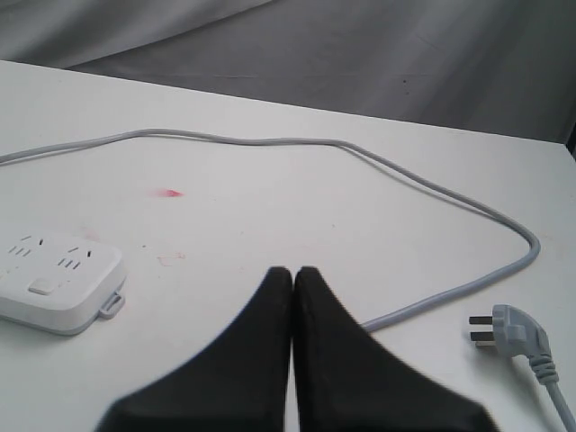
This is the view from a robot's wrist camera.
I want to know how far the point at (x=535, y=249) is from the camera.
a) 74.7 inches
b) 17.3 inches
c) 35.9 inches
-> b
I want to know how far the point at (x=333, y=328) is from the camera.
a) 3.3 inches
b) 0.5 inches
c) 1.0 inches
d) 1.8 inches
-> a
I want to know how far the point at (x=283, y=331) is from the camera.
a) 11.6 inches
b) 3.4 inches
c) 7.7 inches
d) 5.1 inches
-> b
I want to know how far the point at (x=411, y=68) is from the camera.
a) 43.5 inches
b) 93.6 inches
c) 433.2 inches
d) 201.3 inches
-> a
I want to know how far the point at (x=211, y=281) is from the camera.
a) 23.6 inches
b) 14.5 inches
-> b
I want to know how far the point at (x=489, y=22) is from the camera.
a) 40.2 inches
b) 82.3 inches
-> a
